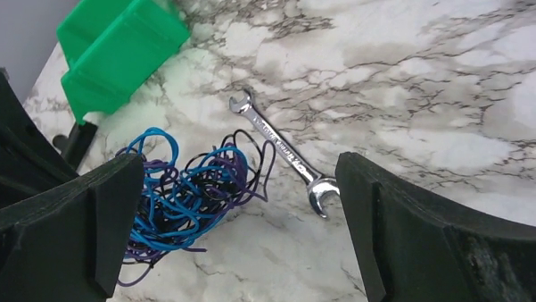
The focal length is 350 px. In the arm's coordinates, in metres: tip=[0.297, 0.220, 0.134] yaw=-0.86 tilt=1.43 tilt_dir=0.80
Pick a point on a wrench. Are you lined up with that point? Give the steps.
Wrench: pixel (320, 185)
Where the gripper would land if it went straight down: (339, 220)
Offset right in the picture ≈ -0.008 m
Offset up in the picture ≈ 0.024 m
Picture right, in the arm's axes = (cos(yaw), sin(yaw)) = (cos(-0.86), sin(-0.86)) = (0.652, -0.758)
Picture up, in the arm's axes = (-sin(yaw), cos(yaw)) = (0.758, 0.652)
Move = offset right * picture right + offset up * picture up = -0.008 * (0.652, -0.758) + 0.024 * (0.758, 0.652) = (0.013, 0.022) m
New position = tip + move = (0.297, 0.220) + (0.013, 0.022) = (0.310, 0.242) m
Length of the move = sqrt(0.013^2 + 0.022^2) = 0.026 m
Lined up (within 0.02 m)? 0.026 >= 0.02, so no
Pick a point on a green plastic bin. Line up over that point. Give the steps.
Green plastic bin: pixel (124, 29)
Where the gripper would land if it went straight down: (339, 220)
Offset right in the picture ≈ -0.173 m
Offset up in the picture ≈ 0.203 m
Picture right, in the arm's axes = (cos(yaw), sin(yaw)) = (cos(-0.86), sin(-0.86)) = (0.652, -0.758)
Picture up, in the arm's axes = (-sin(yaw), cos(yaw)) = (0.758, 0.652)
Move = offset right * picture right + offset up * picture up = -0.173 * (0.652, -0.758) + 0.203 * (0.758, 0.652) = (0.041, 0.263) m
New position = tip + move = (0.297, 0.220) + (0.041, 0.263) = (0.338, 0.483) m
Length of the move = sqrt(0.041^2 + 0.263^2) = 0.266 m
Lined up before moving (within 0.02 m)? 0.266 >= 0.02, so no
